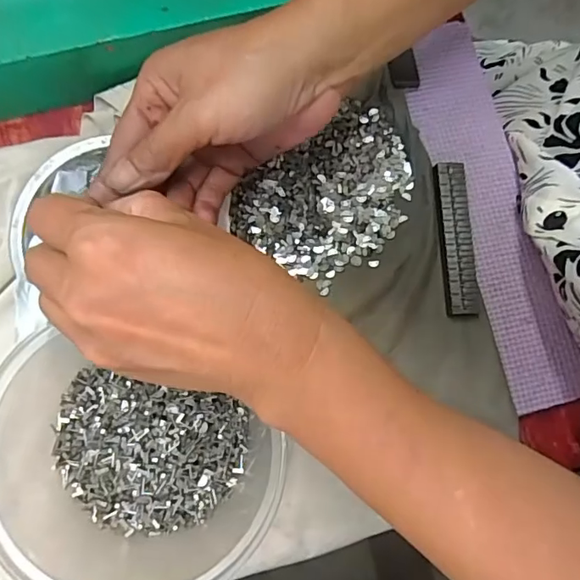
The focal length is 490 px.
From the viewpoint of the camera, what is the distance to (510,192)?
1.068ft

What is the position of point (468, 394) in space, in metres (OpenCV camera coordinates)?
(0.109, 0.064, 0.298)

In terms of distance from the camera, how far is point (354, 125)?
1.046 feet

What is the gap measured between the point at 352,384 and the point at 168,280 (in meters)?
0.076

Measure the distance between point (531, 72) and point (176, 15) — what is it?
273 mm

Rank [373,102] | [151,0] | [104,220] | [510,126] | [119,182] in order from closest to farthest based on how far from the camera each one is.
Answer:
[104,220]
[119,182]
[151,0]
[373,102]
[510,126]

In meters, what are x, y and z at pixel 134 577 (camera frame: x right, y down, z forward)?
(-0.076, 0.141, 0.239)

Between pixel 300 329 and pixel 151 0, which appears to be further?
pixel 151 0

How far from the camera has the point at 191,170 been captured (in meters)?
0.261

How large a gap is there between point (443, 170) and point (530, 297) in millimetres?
100

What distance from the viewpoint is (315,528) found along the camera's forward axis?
29.8cm

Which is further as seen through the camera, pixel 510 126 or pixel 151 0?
pixel 510 126

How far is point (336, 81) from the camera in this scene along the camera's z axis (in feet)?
0.757

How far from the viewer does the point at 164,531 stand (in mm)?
267

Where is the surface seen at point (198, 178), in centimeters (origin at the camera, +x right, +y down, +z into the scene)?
(-4.9, -6.0, 26.2)

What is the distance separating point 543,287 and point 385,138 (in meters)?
0.142

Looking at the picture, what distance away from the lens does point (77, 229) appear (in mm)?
164

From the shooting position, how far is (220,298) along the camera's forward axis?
17.3 cm

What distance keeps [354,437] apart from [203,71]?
0.165m

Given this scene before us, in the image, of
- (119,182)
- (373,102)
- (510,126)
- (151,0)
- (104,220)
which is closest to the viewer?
(104,220)

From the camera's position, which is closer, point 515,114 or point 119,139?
point 119,139

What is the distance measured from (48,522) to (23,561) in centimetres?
2.5

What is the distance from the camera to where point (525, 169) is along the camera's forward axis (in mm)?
302
